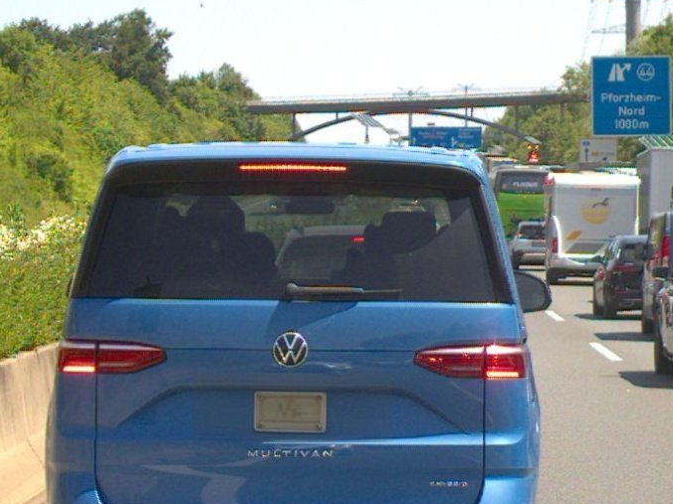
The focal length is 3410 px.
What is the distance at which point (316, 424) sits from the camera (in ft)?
41.4

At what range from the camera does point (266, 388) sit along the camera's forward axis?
12.5 metres

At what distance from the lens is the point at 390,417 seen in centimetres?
1243

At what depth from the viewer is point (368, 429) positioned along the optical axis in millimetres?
12484

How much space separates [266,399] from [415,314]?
24.9 inches

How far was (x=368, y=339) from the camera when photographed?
41.2ft

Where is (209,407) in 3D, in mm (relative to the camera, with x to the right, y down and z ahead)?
(-469, 569, 12614)

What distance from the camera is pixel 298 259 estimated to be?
13014 mm

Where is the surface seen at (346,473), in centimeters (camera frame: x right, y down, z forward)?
(4, 81, 1254)

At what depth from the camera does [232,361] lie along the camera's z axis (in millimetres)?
12538

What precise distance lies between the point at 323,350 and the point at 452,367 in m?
0.48

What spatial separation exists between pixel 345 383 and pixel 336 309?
280 millimetres

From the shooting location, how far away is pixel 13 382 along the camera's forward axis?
18260 mm

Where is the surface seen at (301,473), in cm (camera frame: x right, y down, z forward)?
(-13, 81, 1253)

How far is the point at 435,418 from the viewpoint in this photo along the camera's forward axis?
1259 centimetres
